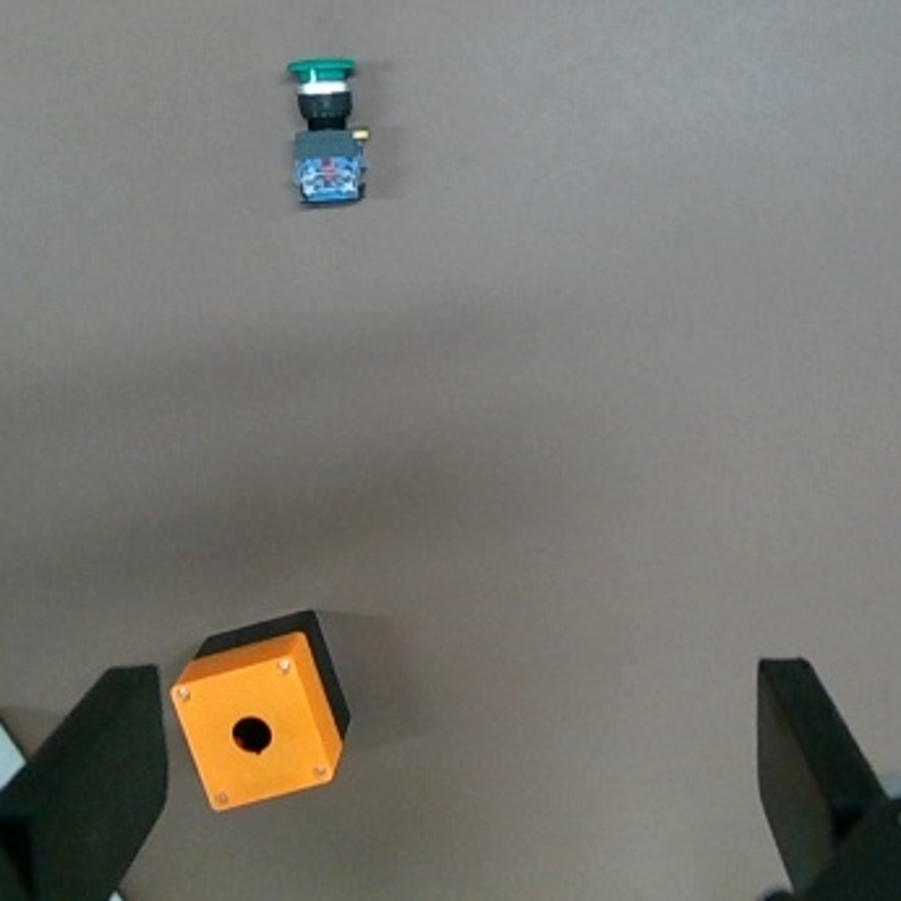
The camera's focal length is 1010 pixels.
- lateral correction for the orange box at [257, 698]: Left 14 cm.
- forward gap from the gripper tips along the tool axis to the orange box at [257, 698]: 37 cm.
